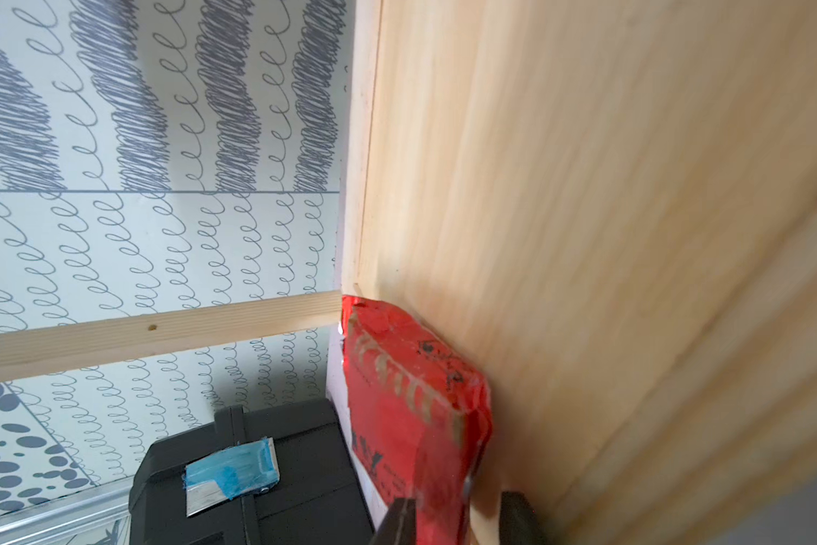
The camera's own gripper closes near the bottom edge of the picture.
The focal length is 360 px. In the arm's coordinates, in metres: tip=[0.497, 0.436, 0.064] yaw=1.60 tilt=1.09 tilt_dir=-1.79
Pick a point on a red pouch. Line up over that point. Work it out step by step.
Red pouch: pixel (417, 394)
Spot straight below the gripper: (456, 514)
Error right in the picture ≈ -0.011 m
Error up in the picture ≈ 0.028 m
Picture right, in the arm's axes = (cos(yaw), sin(yaw)) = (cos(1.60), sin(1.60)) = (-0.029, 1.000)
Picture up, in the arm's axes = (-sin(yaw), cos(yaw)) = (-1.000, -0.029)
Move = error right × picture right + error up × picture up = -0.011 × (-0.029, 1.000) + 0.028 × (-1.000, -0.029) = (-0.028, -0.012) m
Goal = tip + move = (0.497, 0.436) + (-0.028, -0.012) = (0.469, 0.424) m
Length of the move = √((-0.028)² + (-0.012)²) = 0.030 m
Lined up already (within 0.02 m)? 0.030 ≥ 0.02, so no
